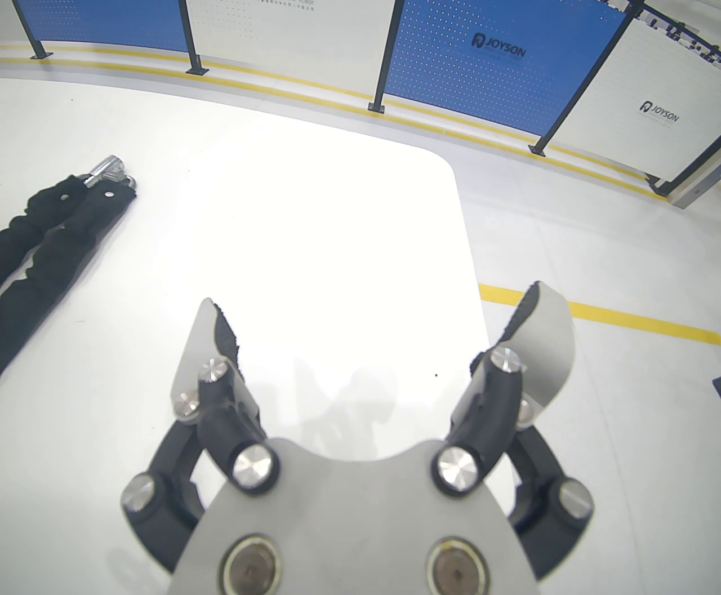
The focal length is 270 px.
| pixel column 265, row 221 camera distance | 0.285 metres |
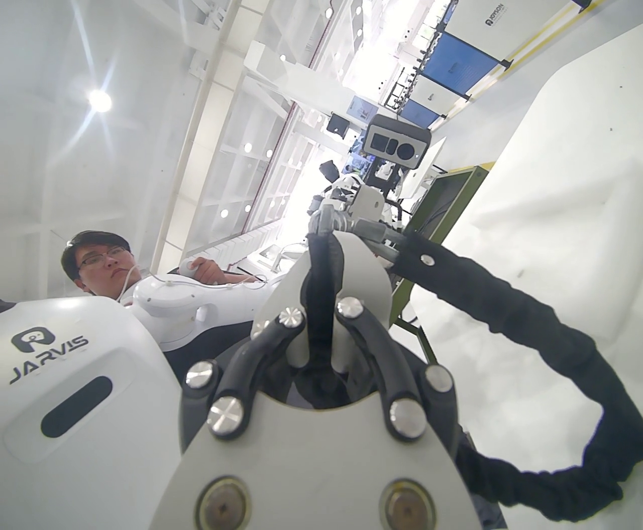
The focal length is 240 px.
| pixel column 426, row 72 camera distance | 3.890 metres |
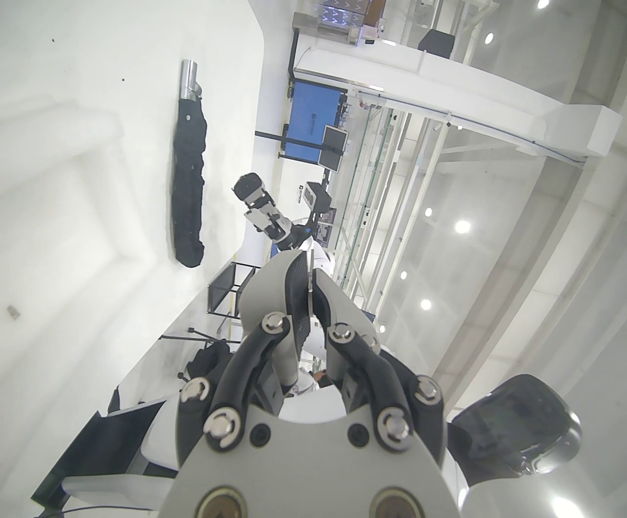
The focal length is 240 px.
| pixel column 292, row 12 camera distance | 3.218 metres |
